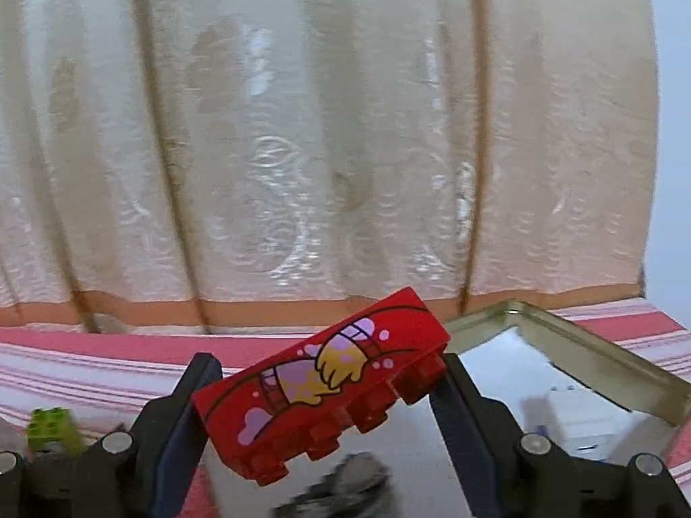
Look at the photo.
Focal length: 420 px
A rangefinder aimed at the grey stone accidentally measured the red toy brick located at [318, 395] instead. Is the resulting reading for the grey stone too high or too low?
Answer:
too low
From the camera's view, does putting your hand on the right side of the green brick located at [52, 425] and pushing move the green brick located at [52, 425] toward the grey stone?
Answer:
no
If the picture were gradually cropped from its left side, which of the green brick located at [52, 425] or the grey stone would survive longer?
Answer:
the grey stone
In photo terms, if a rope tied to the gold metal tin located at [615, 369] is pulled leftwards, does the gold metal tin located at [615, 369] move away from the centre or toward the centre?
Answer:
toward the centre
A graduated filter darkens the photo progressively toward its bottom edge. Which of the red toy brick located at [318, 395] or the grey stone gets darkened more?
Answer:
the grey stone
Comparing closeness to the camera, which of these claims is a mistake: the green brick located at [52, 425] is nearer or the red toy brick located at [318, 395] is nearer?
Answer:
the green brick is nearer
